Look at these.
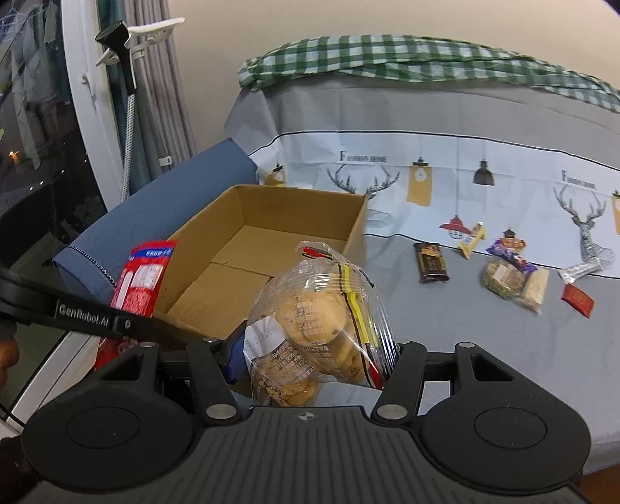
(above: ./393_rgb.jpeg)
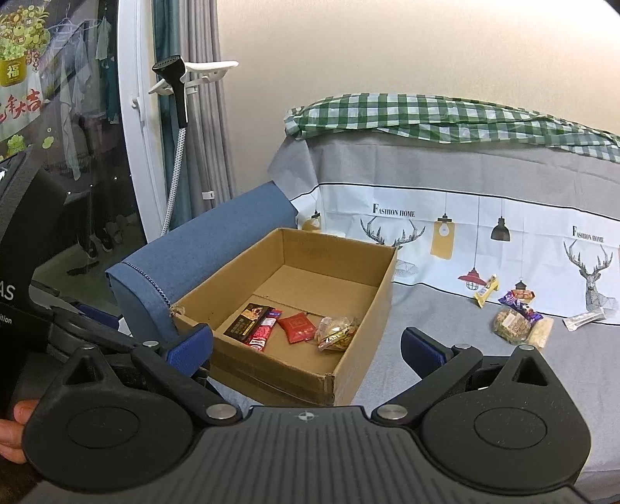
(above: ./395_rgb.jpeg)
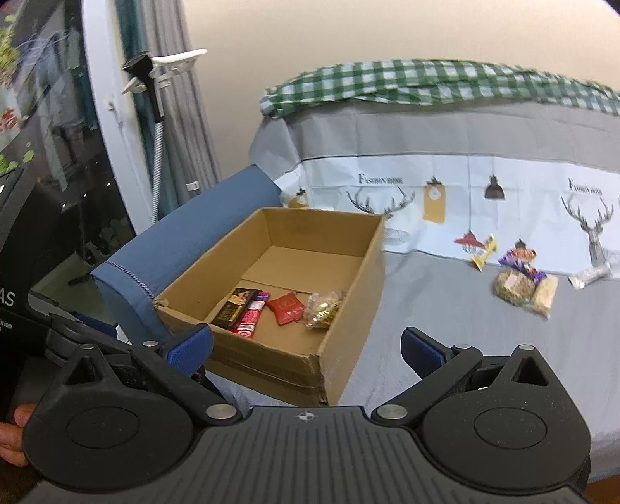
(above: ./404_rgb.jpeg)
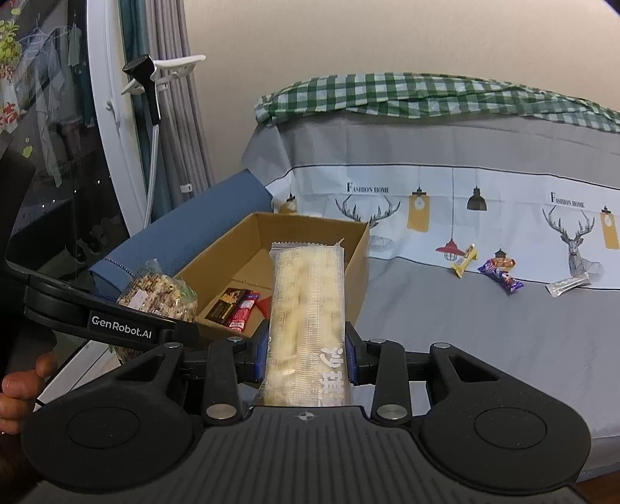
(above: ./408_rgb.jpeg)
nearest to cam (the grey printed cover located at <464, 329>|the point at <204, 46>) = the grey printed cover located at <464, 329>
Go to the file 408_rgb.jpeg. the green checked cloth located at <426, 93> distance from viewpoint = 682 mm
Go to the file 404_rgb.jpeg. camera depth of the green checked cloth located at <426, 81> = 635 mm
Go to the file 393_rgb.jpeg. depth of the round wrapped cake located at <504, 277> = 436 mm
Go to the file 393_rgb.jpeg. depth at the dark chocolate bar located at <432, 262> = 508 mm
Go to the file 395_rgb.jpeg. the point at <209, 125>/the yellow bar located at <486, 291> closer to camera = the yellow bar located at <486, 291>
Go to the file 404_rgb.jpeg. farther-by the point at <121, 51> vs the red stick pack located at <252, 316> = 261 mm
